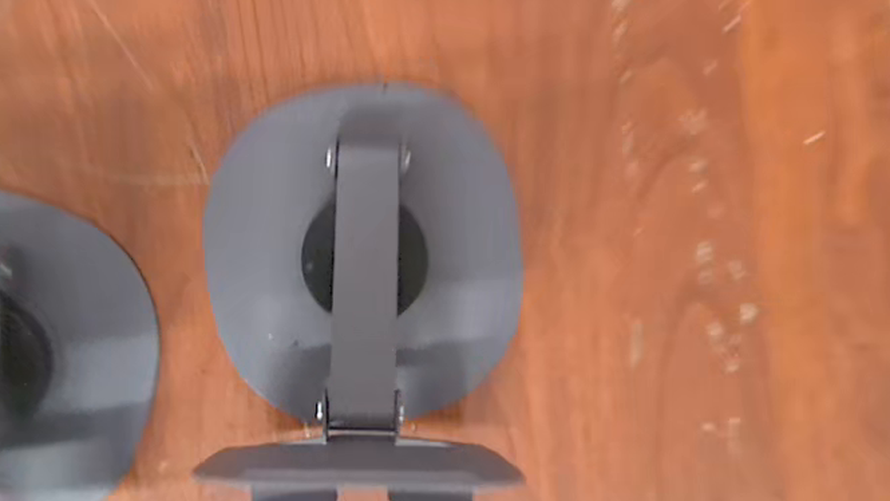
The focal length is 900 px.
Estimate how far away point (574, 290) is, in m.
0.240
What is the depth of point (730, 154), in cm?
24.1
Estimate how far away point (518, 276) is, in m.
0.238
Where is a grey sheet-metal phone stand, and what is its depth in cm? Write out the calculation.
Position in the image: (364, 219)
Edges: (212, 300), (519, 300)
Apparent size = 519 - 212 = 307 px
Real size ~ 8.1 cm
Depth = focal length * real size / apparent size = 900 * 8.1 / 307 = 23.7 cm
